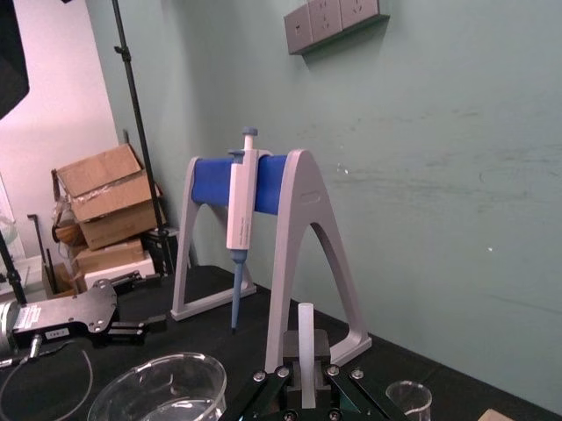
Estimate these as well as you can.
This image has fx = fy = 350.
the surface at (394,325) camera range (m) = 0.80
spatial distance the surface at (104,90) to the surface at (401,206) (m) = 2.35
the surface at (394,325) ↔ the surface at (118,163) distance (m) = 1.50
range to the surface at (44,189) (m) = 2.23
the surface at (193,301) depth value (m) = 0.68
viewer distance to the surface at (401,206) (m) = 0.72
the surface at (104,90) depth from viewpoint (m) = 2.35
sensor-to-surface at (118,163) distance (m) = 1.71
